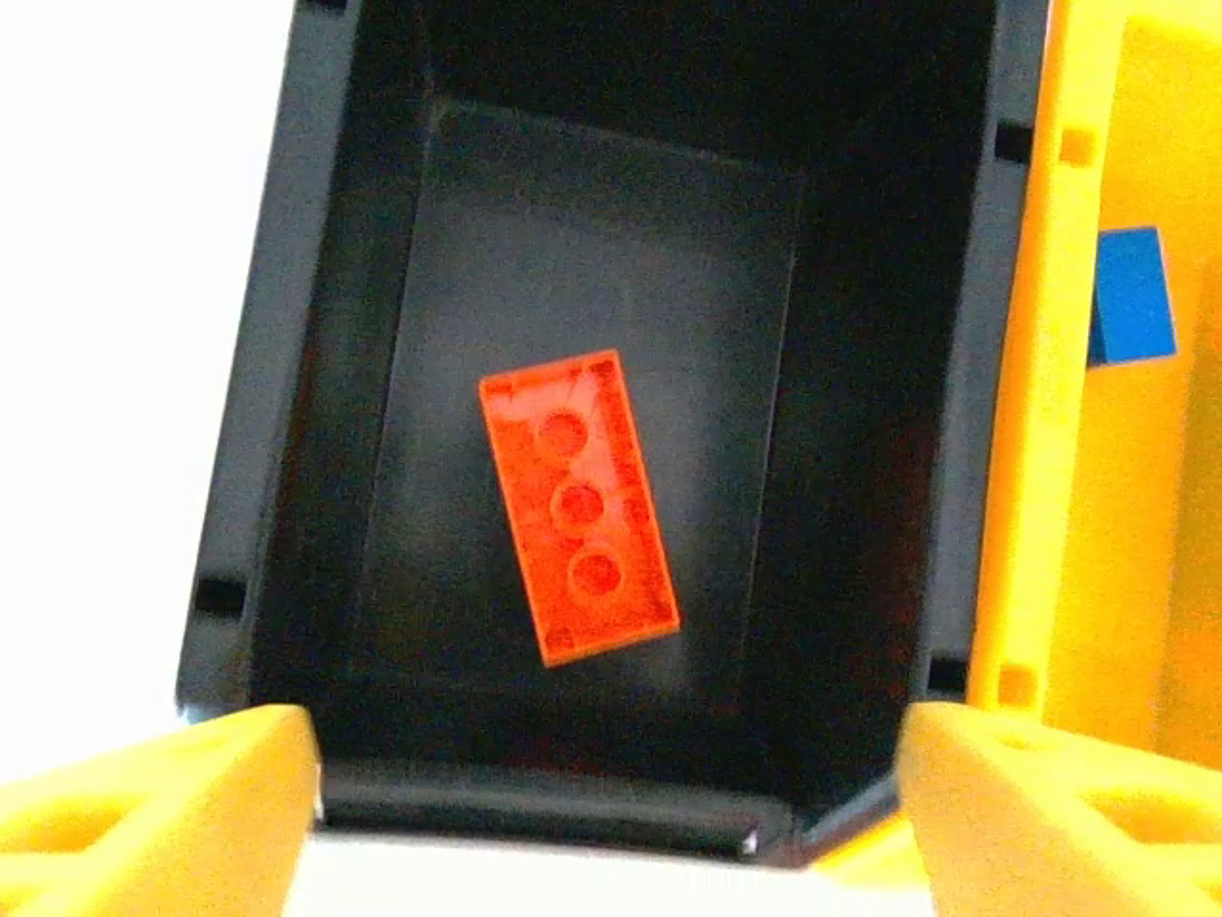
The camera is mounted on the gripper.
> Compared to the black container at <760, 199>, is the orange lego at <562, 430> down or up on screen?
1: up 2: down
2: down
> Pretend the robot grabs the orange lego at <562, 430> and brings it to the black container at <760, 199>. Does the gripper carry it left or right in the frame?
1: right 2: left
1: right
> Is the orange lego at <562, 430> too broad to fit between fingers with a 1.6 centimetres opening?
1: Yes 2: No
1: Yes
